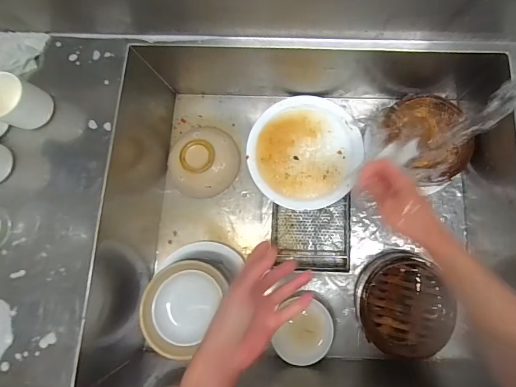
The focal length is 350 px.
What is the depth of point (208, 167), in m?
0.661
